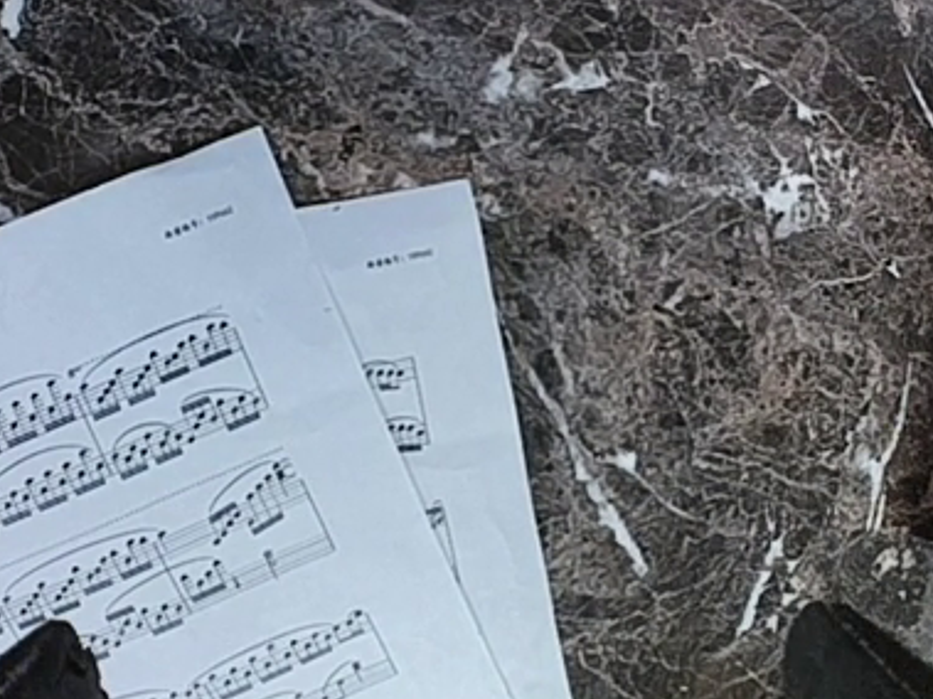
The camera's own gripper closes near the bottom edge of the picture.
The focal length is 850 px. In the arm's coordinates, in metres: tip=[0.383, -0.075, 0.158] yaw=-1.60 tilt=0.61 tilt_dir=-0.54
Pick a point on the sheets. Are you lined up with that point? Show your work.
Sheets: pixel (82, 493)
Where the gripper would land, going straight down: (282, 473)
Gap right in the image ≈ -0.056 m
Gap up in the image ≈ -0.006 m
Image right, in the arm's axes = (cos(yaw), sin(yaw)) = (cos(-1.60), sin(-1.60)) = (-0.029, -1.000)
Image up, in the arm's axes = (-sin(yaw), cos(yaw)) = (1.000, -0.029)
Move = gap right · image right + gap up · image up = -0.056 · (-0.029, -1.000) + (-0.006) · (1.000, -0.029) = (-0.004, 0.056) m
New position = tip + move = (0.383, -0.075) + (-0.004, 0.056) = (0.379, -0.019) m
Distance to move = √((-0.004)² + 0.056²) = 0.056 m
Lined up (within 0.02 m)? 0.056 ≥ 0.02, so no
